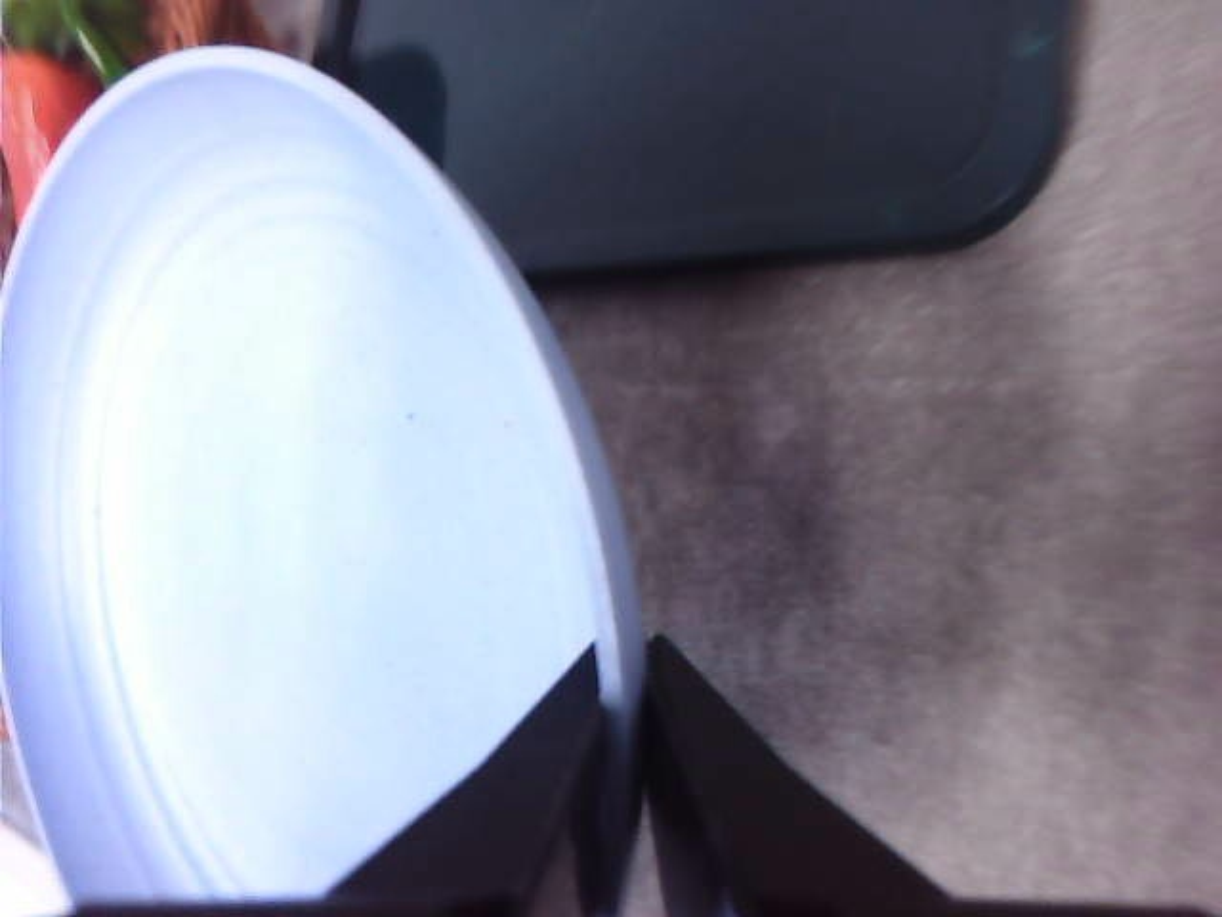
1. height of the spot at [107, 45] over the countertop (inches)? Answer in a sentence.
It's 2.0 in up.
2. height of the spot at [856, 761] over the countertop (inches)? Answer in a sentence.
It's 0.0 in up.
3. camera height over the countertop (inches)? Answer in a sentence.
It's 7.3 in up.
